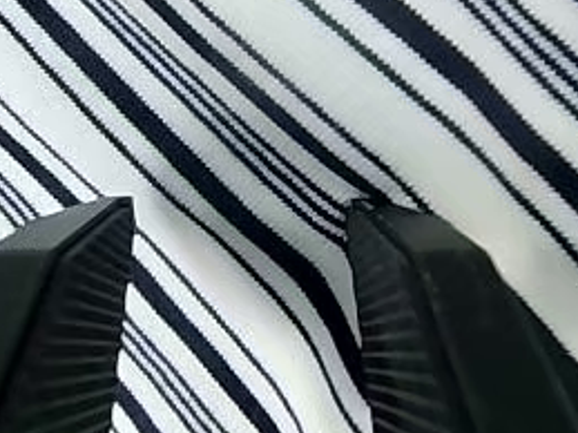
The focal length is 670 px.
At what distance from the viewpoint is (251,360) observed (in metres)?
0.12

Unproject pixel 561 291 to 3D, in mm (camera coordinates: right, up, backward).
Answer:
(38, -10, -96)

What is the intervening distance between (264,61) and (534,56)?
39 millimetres

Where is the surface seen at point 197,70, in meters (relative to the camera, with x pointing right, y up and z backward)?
(-0.015, 0.024, -0.107)

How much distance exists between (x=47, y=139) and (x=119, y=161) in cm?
1.5

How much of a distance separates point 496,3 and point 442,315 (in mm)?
48

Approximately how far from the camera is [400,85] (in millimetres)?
98

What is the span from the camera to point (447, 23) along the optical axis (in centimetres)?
9.4

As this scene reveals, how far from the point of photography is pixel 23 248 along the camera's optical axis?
7.4cm

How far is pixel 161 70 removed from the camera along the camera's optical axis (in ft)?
0.36

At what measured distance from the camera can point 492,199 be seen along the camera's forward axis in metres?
0.10

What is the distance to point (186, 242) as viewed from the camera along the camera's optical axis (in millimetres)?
114

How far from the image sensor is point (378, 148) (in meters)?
0.10

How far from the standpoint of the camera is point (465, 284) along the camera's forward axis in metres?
0.07

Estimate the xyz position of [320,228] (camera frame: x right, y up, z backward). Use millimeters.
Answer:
(5, -2, -106)

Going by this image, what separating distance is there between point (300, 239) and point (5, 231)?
0.06 meters
